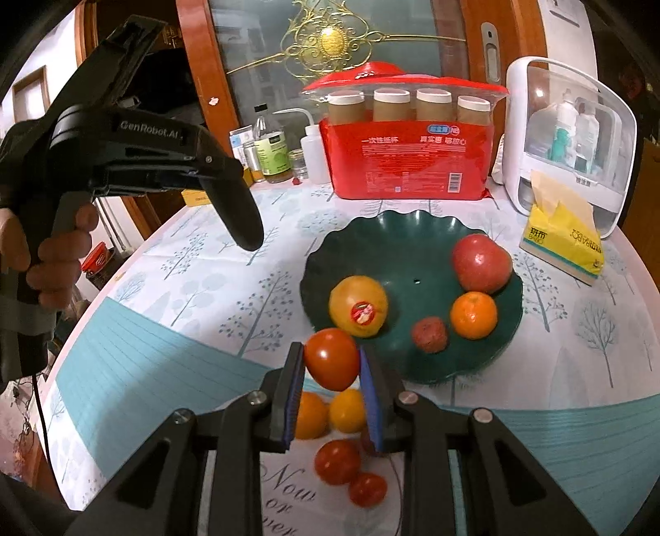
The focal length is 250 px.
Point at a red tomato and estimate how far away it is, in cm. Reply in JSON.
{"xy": [332, 359], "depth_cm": 11.0}
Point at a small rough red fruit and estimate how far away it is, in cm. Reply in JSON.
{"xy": [430, 335], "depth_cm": 19.4}
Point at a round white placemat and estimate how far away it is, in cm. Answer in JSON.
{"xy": [289, 495], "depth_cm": 14.3}
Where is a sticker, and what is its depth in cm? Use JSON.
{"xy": [358, 305], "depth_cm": 20.6}
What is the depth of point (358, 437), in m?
0.171
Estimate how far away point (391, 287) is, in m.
0.269
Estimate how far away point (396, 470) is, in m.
0.148
